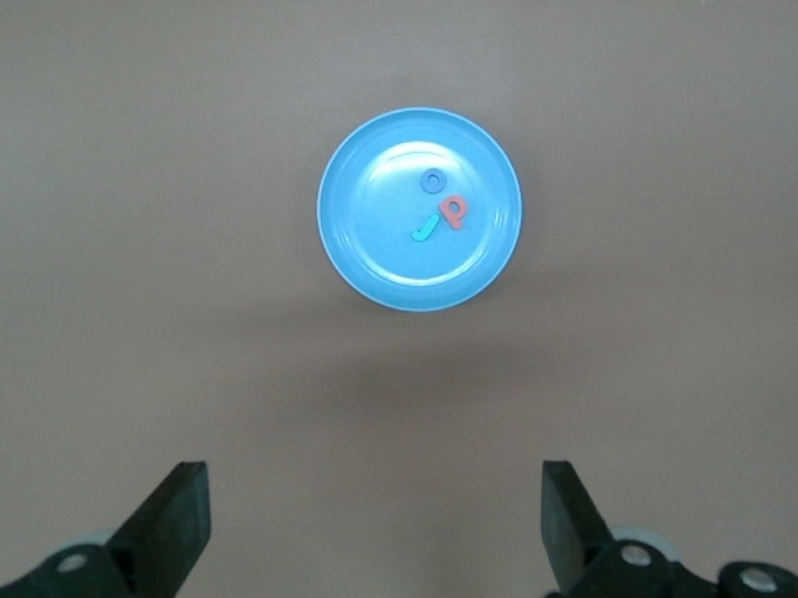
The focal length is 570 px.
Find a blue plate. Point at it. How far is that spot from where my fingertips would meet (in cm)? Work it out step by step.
Where the fingertips would meet: pixel (377, 473), depth ≈ 16.4 cm
Blue plate: pixel (371, 232), depth ≈ 56.6 cm
Forward = object depth - fingertip depth = 56.6 - 16.4 = 40.2 cm
Right of the fingertips ≈ -3.1 cm
Down from the fingertips ≈ -9.0 cm
Straight-line distance = √(forward² + right² + down²) = √(40.2² + (-3.1)² + (-9.0)²) = 41.3 cm
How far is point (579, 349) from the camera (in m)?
0.592
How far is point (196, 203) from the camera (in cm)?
57.1
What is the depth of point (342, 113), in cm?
55.8
